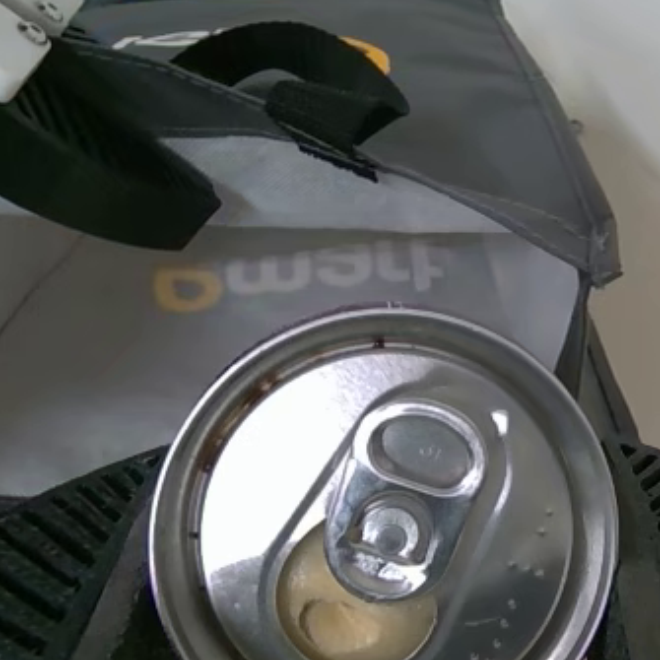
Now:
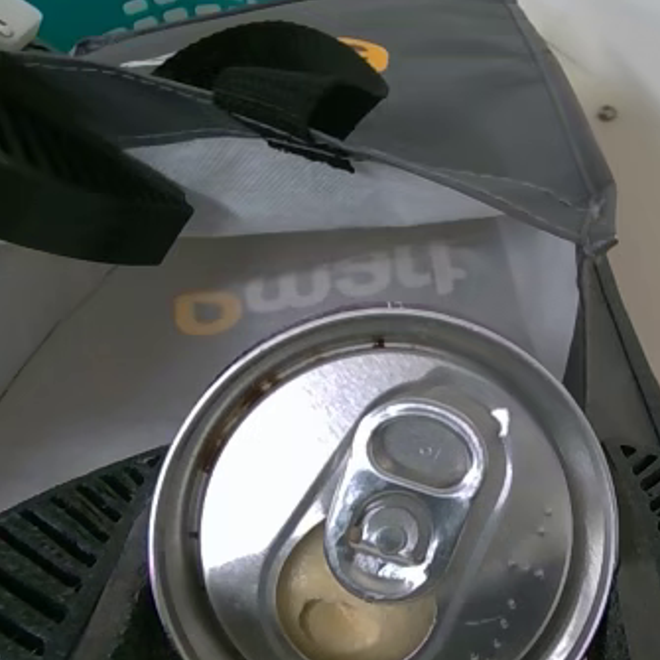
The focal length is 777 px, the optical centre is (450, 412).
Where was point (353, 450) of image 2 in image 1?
moved
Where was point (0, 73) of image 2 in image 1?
[52, 58]
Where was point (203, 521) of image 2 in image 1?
moved
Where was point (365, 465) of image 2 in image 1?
moved
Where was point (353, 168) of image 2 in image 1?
[377, 179]
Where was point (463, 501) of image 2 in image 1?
moved
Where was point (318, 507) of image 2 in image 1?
moved
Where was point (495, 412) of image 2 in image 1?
moved
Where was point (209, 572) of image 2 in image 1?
moved
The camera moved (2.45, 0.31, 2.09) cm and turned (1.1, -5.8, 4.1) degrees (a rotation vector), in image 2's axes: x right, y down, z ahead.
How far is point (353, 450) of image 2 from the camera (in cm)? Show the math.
In image 1: it moved, so can't triangulate
Depth by eye ≈ 9.1 cm
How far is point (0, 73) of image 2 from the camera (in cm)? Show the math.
In image 1: (52, 58)
Lens distortion: small
With the camera's turn undone = (52, 58) rotated by (-1.1, 5.8, -4.1) degrees = (127, 117)
Shift in x = 127 − 0 = 127 px
Pixels from centre = 127 − 450 = -323 px
Depth = (focal length × move right − pixels from centre × move ahead) / shift = (777 × 2.45 − (-323) × 2.09) / 127 = (1903.65 − (-675.07)) / 127 = 2578.72 / 127 = 20.3 cm
